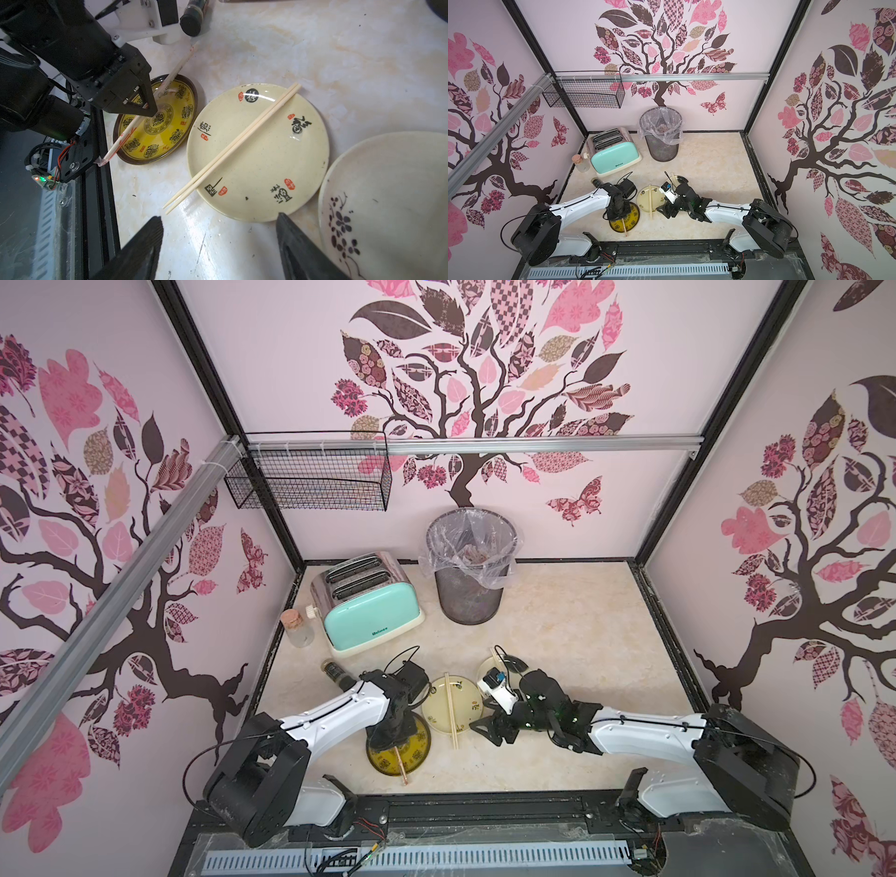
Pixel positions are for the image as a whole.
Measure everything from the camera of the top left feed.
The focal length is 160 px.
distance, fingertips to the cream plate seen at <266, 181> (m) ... 0.09
